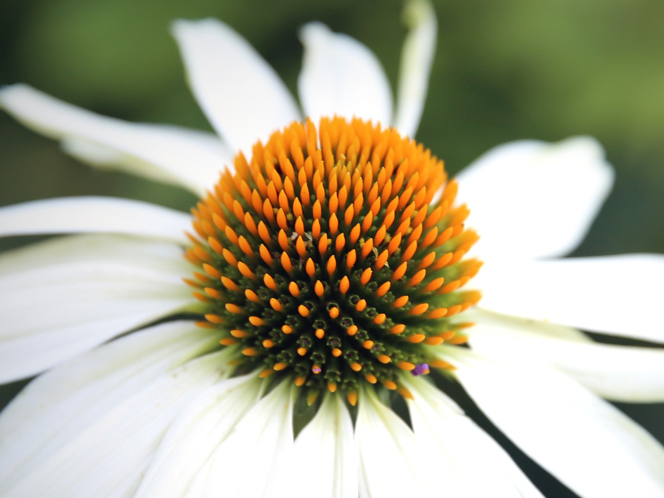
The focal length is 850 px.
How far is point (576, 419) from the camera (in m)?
0.084
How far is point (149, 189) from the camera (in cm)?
14.2
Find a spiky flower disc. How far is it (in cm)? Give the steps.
Location: (334, 256)
Edge pixels: (193, 245), (477, 267)
Span in pixels = sqrt((477 - 193)^2 + (267 - 245)^2) = 285 px
Actual span: about 3.0 cm
Distance from the camera = focal length * actual span / span in pixels = 850 * 3.0 / 285 = 8.9 cm
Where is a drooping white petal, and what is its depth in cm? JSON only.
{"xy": [119, 139], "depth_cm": 10.4}
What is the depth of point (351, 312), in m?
0.086
